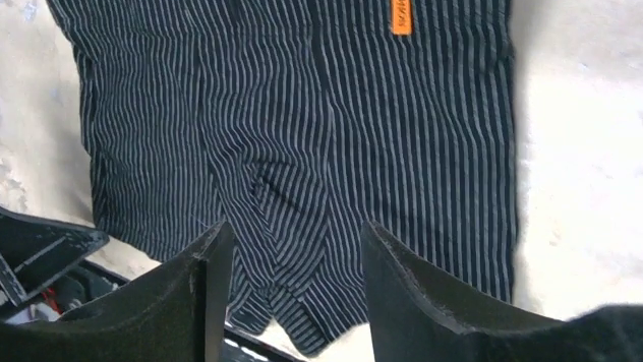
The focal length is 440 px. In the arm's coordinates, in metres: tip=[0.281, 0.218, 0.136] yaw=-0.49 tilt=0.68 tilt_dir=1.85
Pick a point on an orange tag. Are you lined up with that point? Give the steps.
Orange tag: at (400, 2)
Spot straight below the gripper: (404, 134)
Error right in the picture ~ -0.006 m
Error up in the picture ~ 0.068 m
Picture right, in the arm's axes = (cos(yaw), sin(yaw)) = (cos(-0.49), sin(-0.49)) = (0.882, -0.471)
Picture up, in the arm's axes = (-sin(yaw), cos(yaw)) = (0.471, 0.882)
Move = error right * picture right + error up * picture up = -0.006 * (0.882, -0.471) + 0.068 * (0.471, 0.882) = (0.027, 0.063) m
New position = tip + move = (0.281, 0.218) + (0.027, 0.063) = (0.308, 0.281) m
Length of the move = sqrt(0.027**2 + 0.063**2) = 0.069 m
Lined up (within 0.02 m)? 0.069 >= 0.02, so no
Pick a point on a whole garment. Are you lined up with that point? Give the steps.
Whole garment: at (299, 117)
Spot straight below the gripper: (404, 134)
Error right in the picture ~ -0.065 m
Error up in the picture ~ 0.001 m
Picture right, in the arm's axes = (cos(yaw), sin(yaw)) = (cos(-0.49), sin(-0.49)) = (0.882, -0.471)
Picture up, in the arm's axes = (-sin(yaw), cos(yaw)) = (0.471, 0.882)
Move = error right * picture right + error up * picture up = -0.065 * (0.882, -0.471) + 0.001 * (0.471, 0.882) = (-0.057, 0.031) m
New position = tip + move = (0.281, 0.218) + (-0.057, 0.031) = (0.224, 0.249) m
Length of the move = sqrt((-0.057)**2 + 0.031**2) = 0.065 m
Lined up (within 0.02 m)? 0.065 >= 0.02, so no
